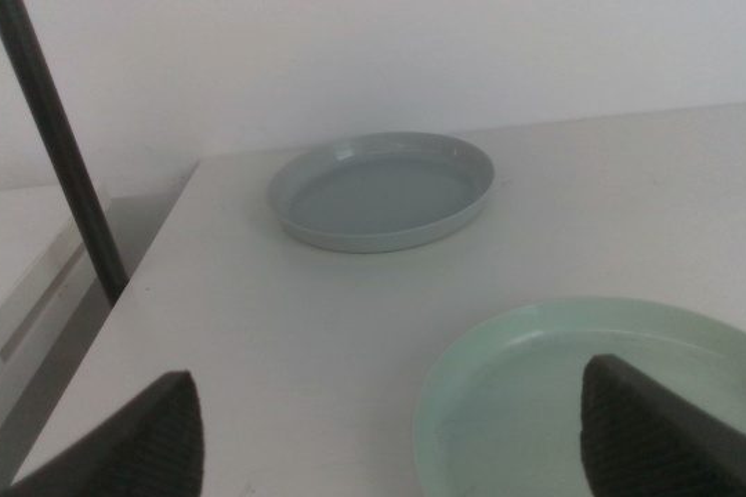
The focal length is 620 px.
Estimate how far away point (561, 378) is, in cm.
32.2
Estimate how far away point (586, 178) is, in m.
0.521
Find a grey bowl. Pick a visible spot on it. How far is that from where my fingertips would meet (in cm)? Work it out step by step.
Where the fingertips would meet: pixel (403, 401), depth: about 11.9 cm
Grey bowl: pixel (381, 192), depth: about 54.3 cm
Ahead = object depth - fingertip depth = 54.3 - 11.9 = 42.4 cm
Right of the fingertips: about -0.5 cm
Down from the fingertips: about -8.0 cm
Total distance = sqrt(ahead^2 + right^2 + down^2) = sqrt(42.4^2 + (-0.5)^2 + (-8.0)^2) = 43.2 cm
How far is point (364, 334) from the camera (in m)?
0.377
